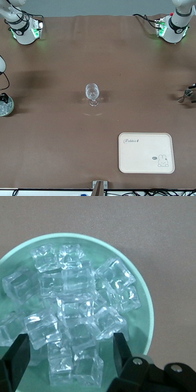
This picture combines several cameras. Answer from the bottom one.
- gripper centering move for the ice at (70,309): Left 1 mm; up 24 mm
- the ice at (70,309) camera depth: 170 mm
